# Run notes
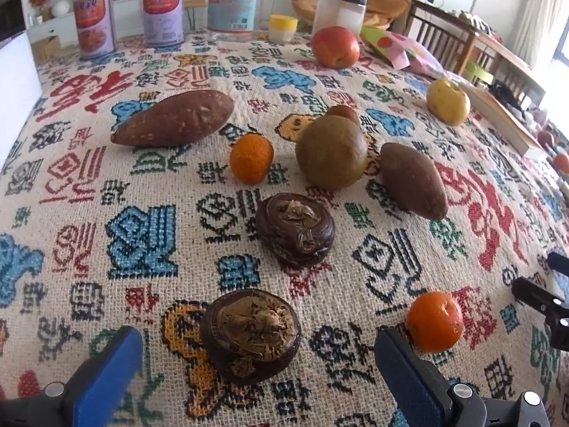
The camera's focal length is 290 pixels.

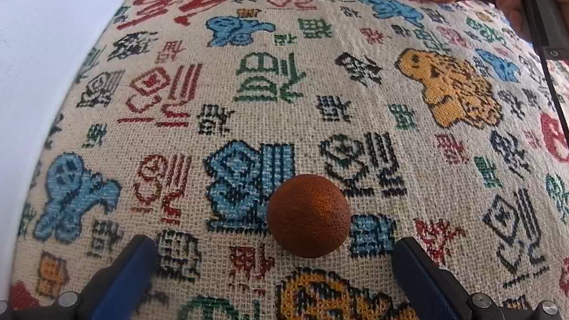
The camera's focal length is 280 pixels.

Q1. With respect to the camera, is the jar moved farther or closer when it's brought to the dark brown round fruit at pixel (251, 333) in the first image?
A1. Closer

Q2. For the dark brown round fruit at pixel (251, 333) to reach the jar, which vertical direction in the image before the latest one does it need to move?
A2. Up

